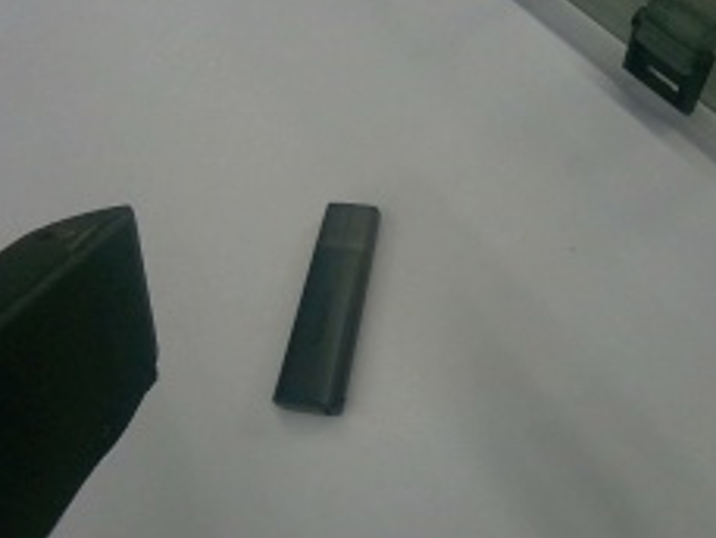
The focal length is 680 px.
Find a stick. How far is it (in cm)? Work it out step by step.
Position in the image: (329, 308)
Edge pixels: (307, 410), (358, 203)
Apparent size = √((358 − 307)² + (410 − 203)²) = 213 px
True size ≈ 6.1 cm
Depth = focal length × true size ÷ apparent size = 680 × 6.1 ÷ 213 = 19.5 cm
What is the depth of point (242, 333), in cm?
19.1
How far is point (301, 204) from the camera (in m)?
0.21
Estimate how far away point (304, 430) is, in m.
0.18
